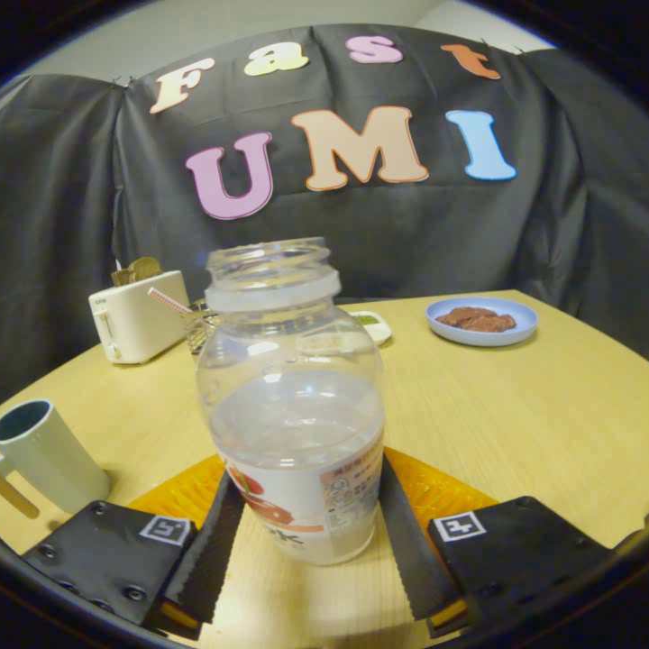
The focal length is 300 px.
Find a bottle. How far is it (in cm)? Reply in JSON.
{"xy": [291, 359], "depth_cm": 8.4}
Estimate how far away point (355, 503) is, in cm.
9.5
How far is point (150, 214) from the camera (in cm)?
87.4
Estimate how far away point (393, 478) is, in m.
0.11
